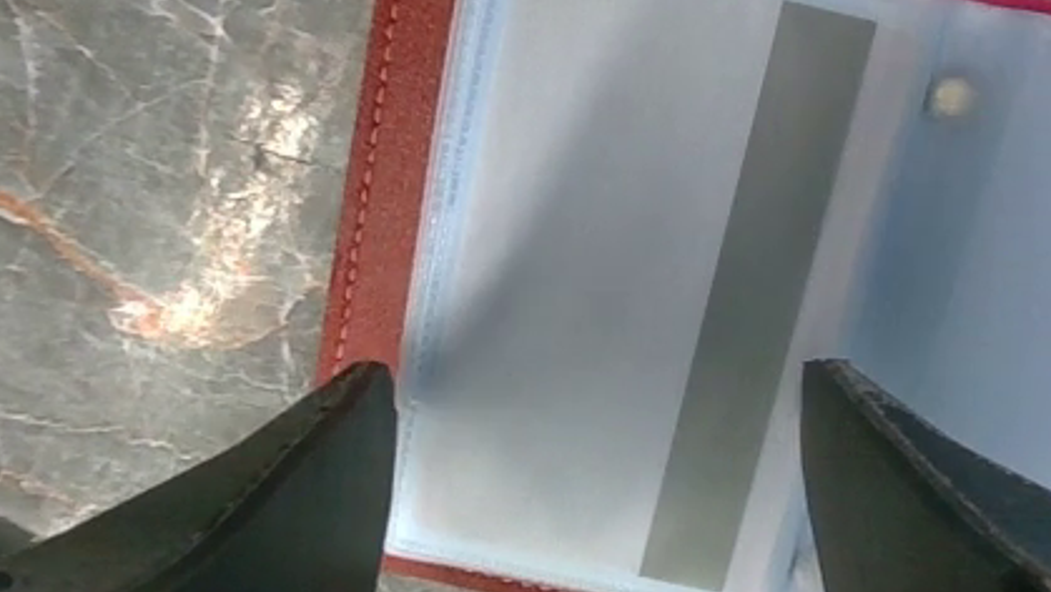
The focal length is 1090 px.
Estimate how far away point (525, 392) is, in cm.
16.3
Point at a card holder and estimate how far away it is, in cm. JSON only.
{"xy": [374, 134], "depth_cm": 15.6}
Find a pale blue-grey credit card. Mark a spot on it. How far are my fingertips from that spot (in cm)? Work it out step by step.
Where the fingertips would meet: at (598, 384), depth ≈ 14.9 cm
Pale blue-grey credit card: at (603, 209), depth ≈ 15.6 cm
Ahead = object depth − fingertip depth = 15.6 − 14.9 = 0.7 cm
Right of the fingertips ≈ 0.1 cm
Down from the fingertips ≈ -2.4 cm
Straight-line distance = √(ahead² + right² + down²) = √(0.7² + 0.1² + (-2.4)²) = 2.5 cm
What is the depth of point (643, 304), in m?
0.158
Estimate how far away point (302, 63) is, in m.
0.156
